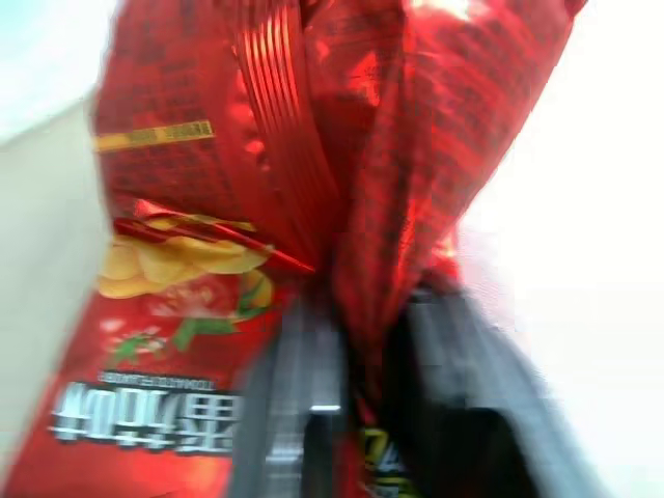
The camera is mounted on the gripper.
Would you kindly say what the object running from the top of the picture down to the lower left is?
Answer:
It is a shiny red snack packet with a picture of tomatoes and yellow chips on it.
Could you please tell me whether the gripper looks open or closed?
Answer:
Closed, pinching something between its fingers.
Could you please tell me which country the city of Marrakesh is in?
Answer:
Morocco
What's the straight distance from point x=280, y=195 over to the glossy red snack packet at pixel x=312, y=208, in centimetres?
Answer:
0.7 cm.
I want the one farther from the camera, point x=374, y=357 or point x=165, y=383.
Answer:
Point x=165, y=383.
The glossy red snack packet at pixel x=312, y=208 is how far from the camera, in centimetres?
Answer:
8.2 cm.
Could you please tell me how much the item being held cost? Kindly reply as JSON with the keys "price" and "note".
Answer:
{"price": null, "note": "I'm afraid the price can't be told from this photo."}
Report the depth value at point x=367, y=482. Give it in centimetres.
Answer:
7.1 cm.
